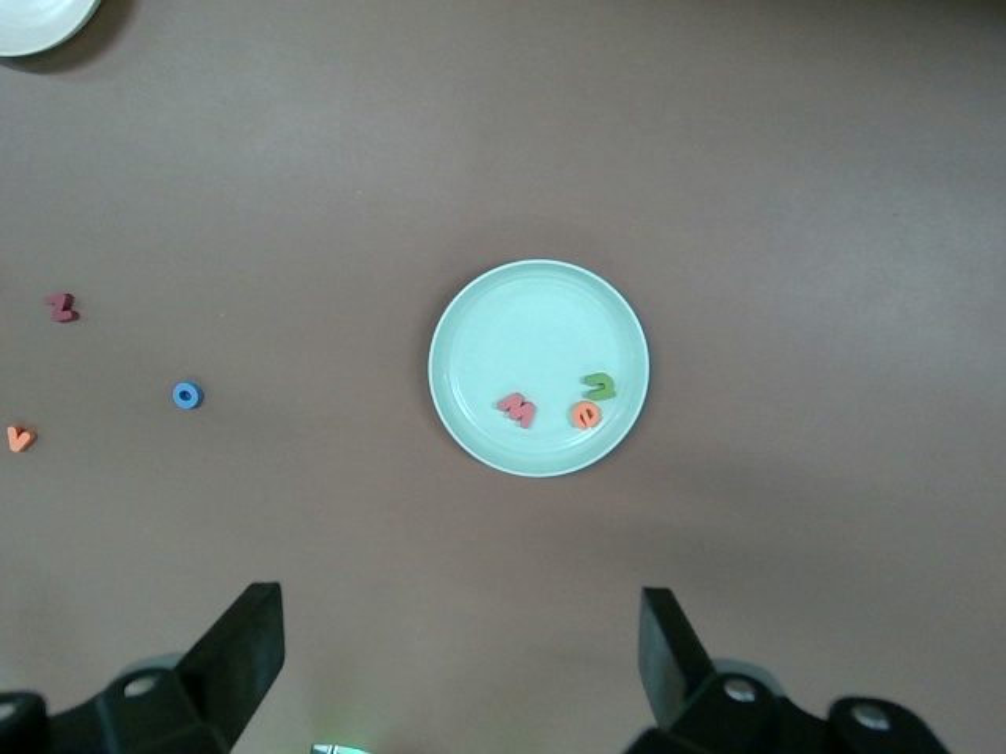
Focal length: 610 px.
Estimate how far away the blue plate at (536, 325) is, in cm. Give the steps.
Actual span ~ 19.7 cm
Edges: (429, 368), (648, 368)
Span in the image = 648 - 429 = 219 px
Depth = focal length * actual span / span in the image = 610 * 19.7 / 219 = 54.9 cm
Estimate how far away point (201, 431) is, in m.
0.60
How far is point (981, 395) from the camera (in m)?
0.56
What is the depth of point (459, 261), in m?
0.56
